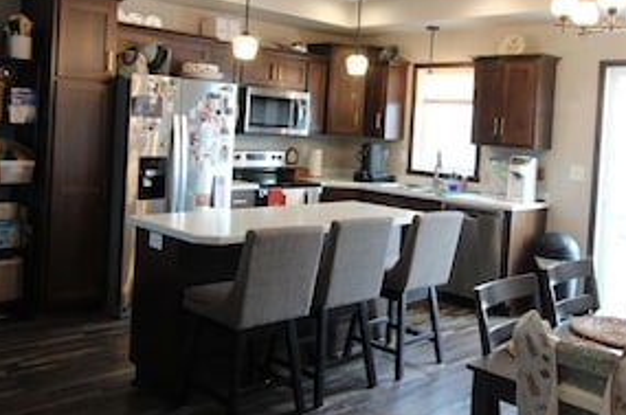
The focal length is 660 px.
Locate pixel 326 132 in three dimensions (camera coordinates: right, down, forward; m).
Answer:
(0.15, -0.79, 6.82)

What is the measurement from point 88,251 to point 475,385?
147 inches

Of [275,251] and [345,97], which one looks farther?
[345,97]

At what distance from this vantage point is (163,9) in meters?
5.76

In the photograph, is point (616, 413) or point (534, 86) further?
point (534, 86)

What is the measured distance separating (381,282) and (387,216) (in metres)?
0.37

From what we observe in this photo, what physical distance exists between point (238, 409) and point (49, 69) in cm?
283

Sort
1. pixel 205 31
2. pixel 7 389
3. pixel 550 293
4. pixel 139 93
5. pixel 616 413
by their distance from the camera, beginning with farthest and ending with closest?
pixel 205 31, pixel 139 93, pixel 7 389, pixel 550 293, pixel 616 413

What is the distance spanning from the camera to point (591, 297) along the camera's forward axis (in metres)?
2.91

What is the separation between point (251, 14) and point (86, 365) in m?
3.58

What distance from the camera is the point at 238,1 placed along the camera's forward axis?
5.67 metres

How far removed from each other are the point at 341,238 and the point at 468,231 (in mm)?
2470

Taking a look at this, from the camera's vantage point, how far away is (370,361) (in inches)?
151

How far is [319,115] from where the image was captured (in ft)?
22.2

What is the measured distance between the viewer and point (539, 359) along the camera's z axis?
1.55m

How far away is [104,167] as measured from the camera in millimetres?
5022

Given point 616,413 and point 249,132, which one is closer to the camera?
point 616,413

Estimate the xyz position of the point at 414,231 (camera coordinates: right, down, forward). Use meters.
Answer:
(0.59, 0.13, 3.81)

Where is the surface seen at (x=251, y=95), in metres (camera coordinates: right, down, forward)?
(-0.56, -1.05, 6.02)

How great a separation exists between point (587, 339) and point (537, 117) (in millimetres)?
3617

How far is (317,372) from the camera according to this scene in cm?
353

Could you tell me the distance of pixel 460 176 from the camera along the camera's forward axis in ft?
20.8

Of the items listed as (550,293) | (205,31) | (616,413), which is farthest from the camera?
(205,31)
